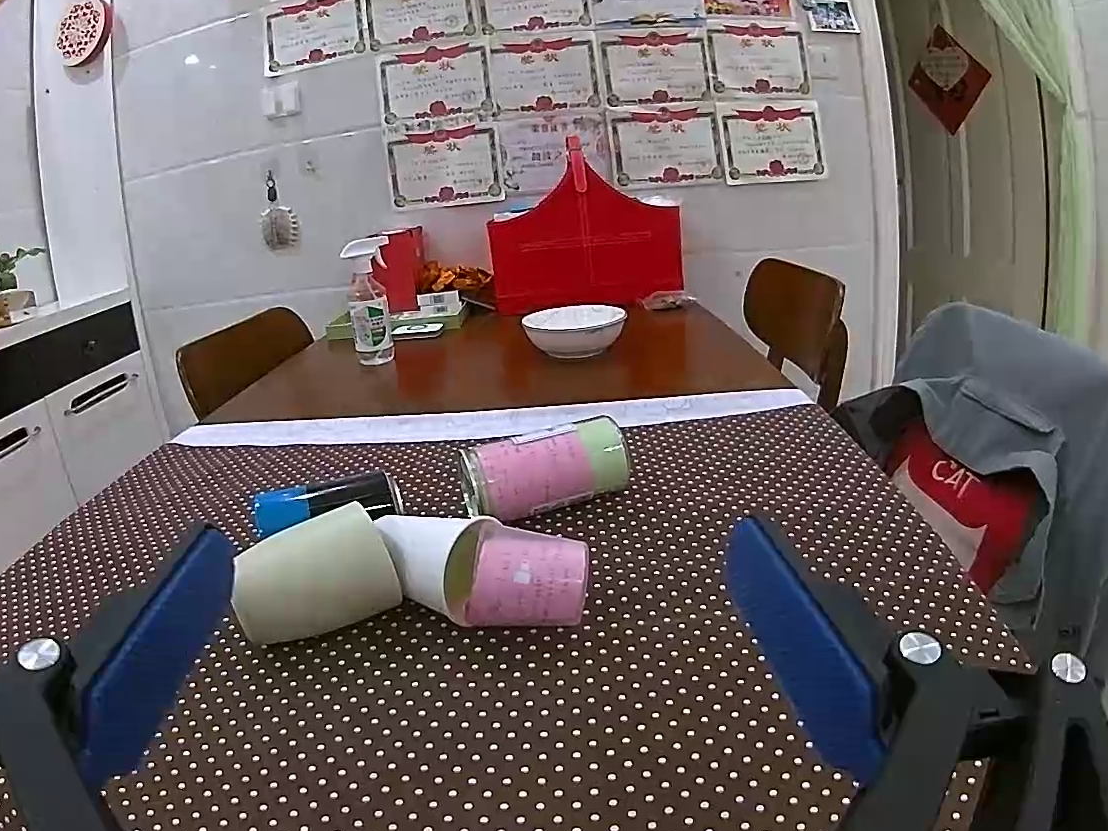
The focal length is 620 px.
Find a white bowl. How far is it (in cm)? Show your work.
Pixel: (573, 329)
Edges: (529, 337), (623, 327)
Size in the image = sqrt((623 - 529)^2 + (337 - 327)^2) = 95 px
Actual size ≈ 14.8 cm
Distance from the camera = focal length * actual size / size in the image = 620 * 14.8 / 95 = 96.6 cm
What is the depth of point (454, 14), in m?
1.362
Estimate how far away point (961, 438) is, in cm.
58.3
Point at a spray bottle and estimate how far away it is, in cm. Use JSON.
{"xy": [370, 321], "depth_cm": 104.5}
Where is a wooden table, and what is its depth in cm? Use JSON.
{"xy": [498, 377], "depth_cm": 91.2}
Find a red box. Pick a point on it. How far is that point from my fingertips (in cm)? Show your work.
Where the fingertips would meet: pixel (486, 519), depth ≈ 12.9 cm
Red box: pixel (586, 252), depth ≈ 128.3 cm
Forward = object depth - fingertip depth = 128.3 - 12.9 = 115.4 cm
Right of the fingertips ≈ 22.1 cm
Down from the fingertips ≈ -24.0 cm
Total distance = sqrt(forward^2 + right^2 + down^2) = sqrt(115.4^2 + 22.1^2 + (-24.0)^2) = 119.9 cm
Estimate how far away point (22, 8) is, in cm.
137.7
